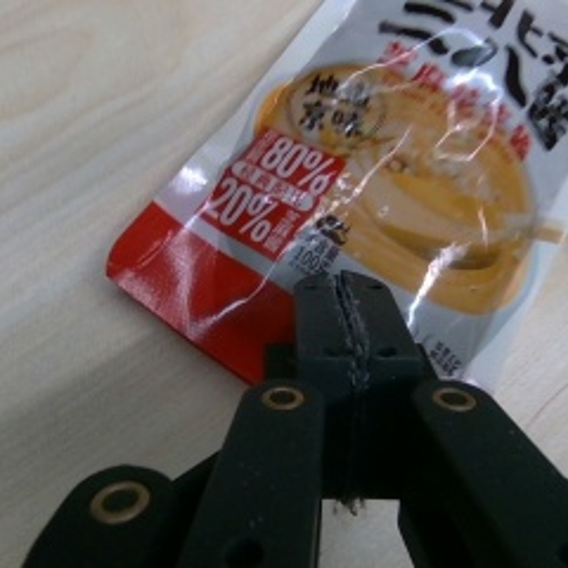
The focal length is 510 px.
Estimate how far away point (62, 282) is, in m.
0.119
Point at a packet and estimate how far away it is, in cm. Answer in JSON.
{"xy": [401, 162], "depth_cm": 12.2}
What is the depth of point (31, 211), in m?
0.121
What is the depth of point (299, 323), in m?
0.084
